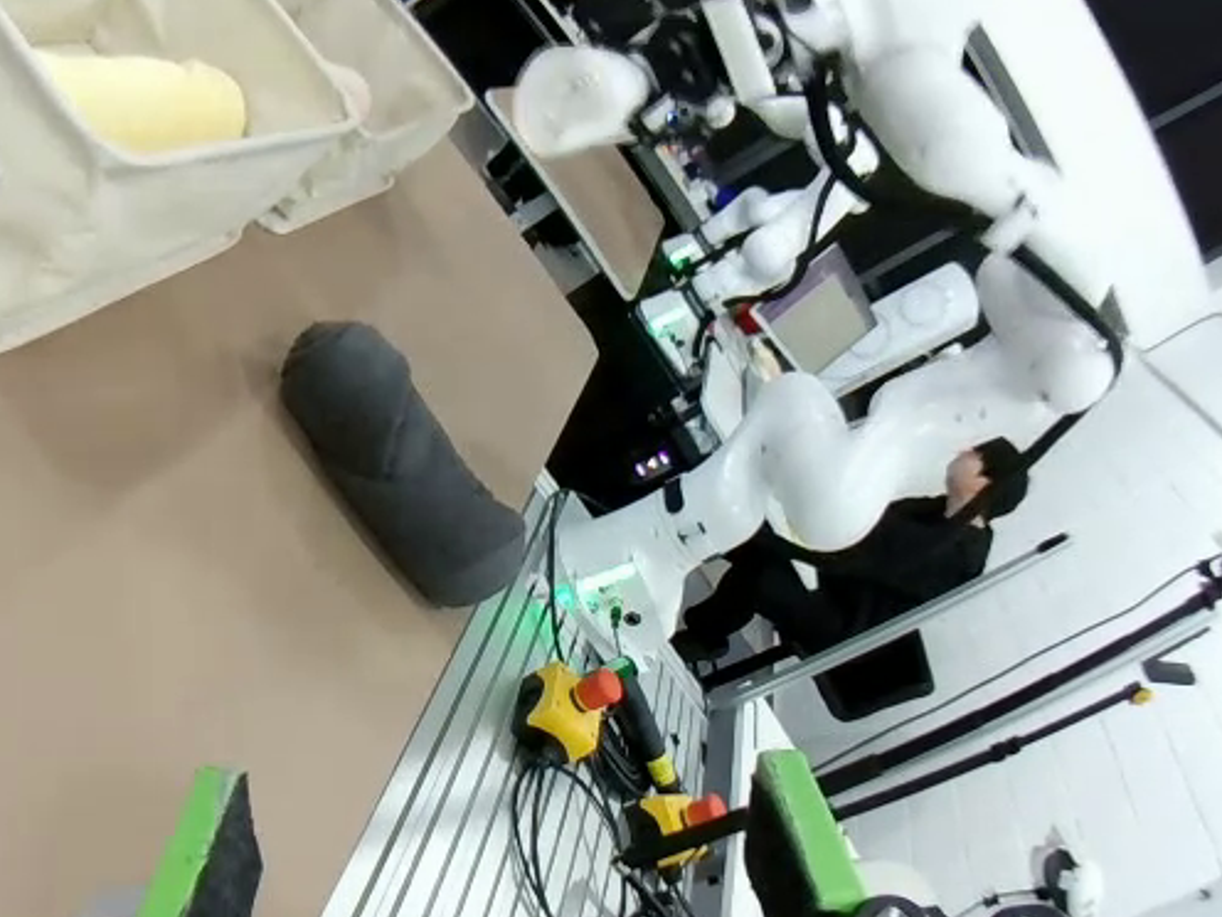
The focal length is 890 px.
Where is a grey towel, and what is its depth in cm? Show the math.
Location: (405, 459)
Opposite edges: (303, 333), (491, 593)
Size in pixels = sqrt((491 - 303)^2 + (593 - 333)^2) = 321 px
True size: about 20.8 cm
Distance = focal length * true size / size in pixels = 890 * 20.8 / 321 = 57.7 cm
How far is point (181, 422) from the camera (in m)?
0.488
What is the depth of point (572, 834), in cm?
88.3
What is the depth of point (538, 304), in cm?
107.4
